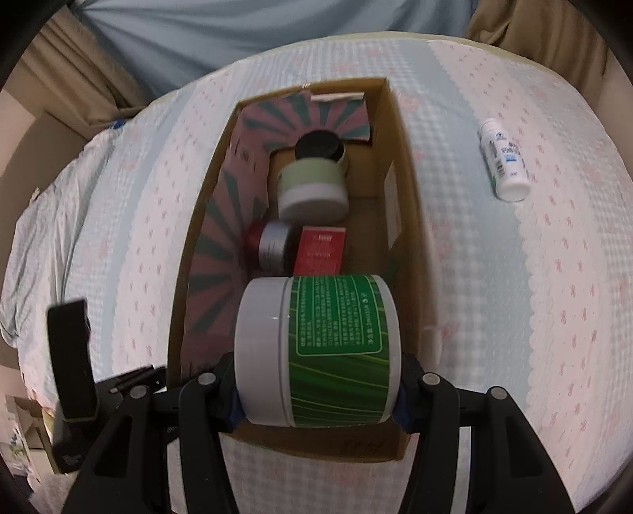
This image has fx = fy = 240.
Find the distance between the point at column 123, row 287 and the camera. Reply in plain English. Close to 32 cm.
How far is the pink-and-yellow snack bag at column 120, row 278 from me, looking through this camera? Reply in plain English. I can't see the pink-and-yellow snack bag here.
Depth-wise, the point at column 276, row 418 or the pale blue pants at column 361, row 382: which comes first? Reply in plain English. I'd need a view that shows the pale blue pants, and this one doesn't.
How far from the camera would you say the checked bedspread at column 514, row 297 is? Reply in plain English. Estimated at 19 cm.
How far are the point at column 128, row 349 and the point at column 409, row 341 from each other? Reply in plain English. Straight line: 39 cm.
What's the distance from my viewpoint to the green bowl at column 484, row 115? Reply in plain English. I can't answer that: there isn't a green bowl in the photo.
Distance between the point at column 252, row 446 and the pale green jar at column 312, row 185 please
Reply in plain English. It's about 28 cm.
